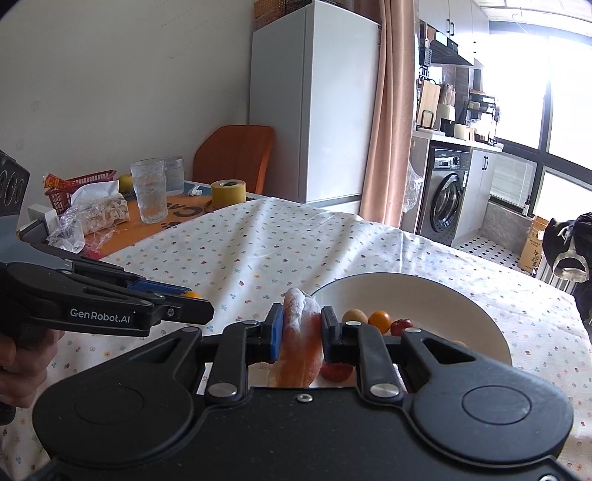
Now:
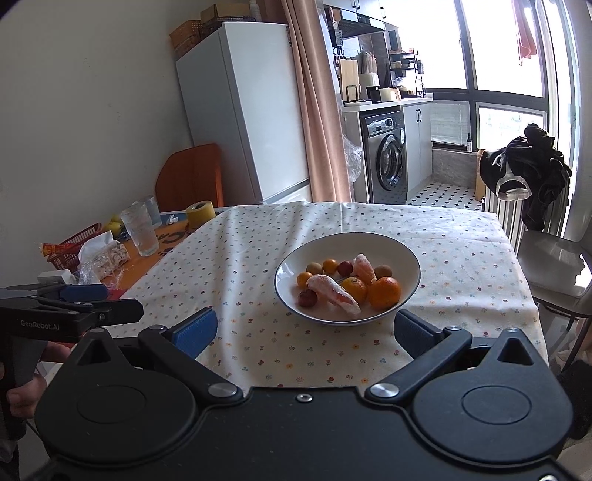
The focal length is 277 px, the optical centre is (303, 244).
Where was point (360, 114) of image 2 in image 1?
[430, 142]
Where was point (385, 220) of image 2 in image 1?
[455, 270]
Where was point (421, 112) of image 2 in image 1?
[489, 160]
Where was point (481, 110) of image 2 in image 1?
[547, 175]
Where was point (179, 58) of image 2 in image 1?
[257, 29]
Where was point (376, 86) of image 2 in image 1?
[451, 120]
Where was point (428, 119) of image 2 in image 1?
[493, 170]
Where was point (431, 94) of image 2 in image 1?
[501, 146]
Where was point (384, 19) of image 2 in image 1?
[474, 53]
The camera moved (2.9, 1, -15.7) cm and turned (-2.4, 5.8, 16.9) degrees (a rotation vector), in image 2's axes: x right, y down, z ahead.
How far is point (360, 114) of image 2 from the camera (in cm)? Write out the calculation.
Match in image 1: (430, 142)
Lens distortion: too large to triangulate
Depth ≈ 162.1 cm
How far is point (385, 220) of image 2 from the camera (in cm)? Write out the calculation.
Match in image 1: (455, 270)
Lens distortion: too large to triangulate
Depth ≈ 57.9 cm
